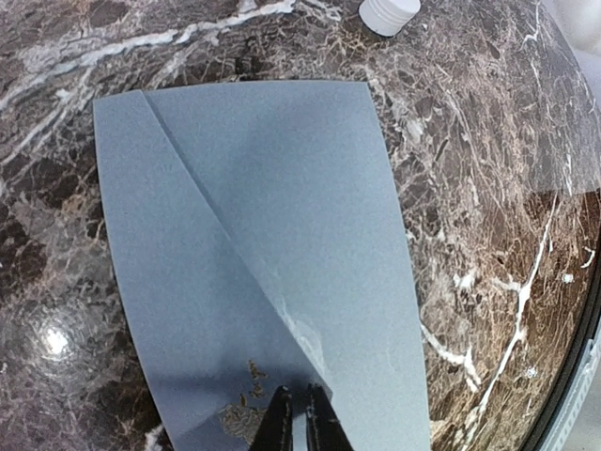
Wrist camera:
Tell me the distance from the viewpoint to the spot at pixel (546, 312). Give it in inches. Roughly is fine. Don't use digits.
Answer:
seven inches
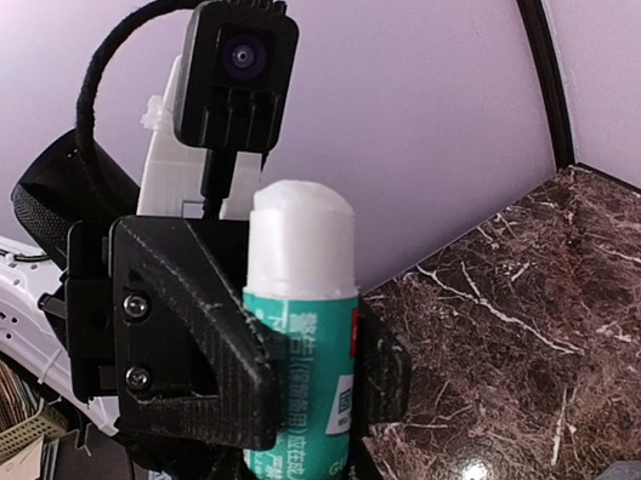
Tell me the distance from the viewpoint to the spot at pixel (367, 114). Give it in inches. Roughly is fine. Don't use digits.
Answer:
twenty-two inches
